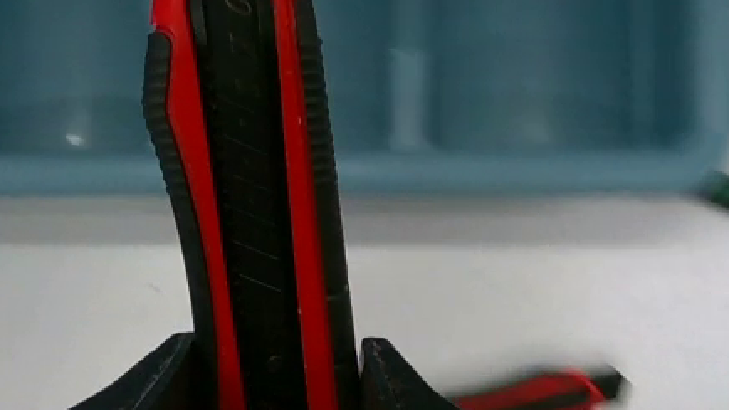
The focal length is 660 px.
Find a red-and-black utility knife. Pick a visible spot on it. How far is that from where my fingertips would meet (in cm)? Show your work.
Where the fingertips would meet: at (276, 352), depth ≈ 14.9 cm
Red-and-black utility knife: at (234, 91), depth ≈ 12.2 cm
Ahead = object depth - fingertip depth = 12.2 - 14.9 = -2.7 cm
Right of the fingertips ≈ -0.7 cm
Down from the fingertips ≈ -5.1 cm
Straight-line distance = √(ahead² + right² + down²) = √((-2.7)² + (-0.7)² + (-5.1)²) = 5.8 cm
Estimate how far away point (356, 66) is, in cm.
35.8
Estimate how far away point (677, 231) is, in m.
0.359
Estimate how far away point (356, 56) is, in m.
0.358
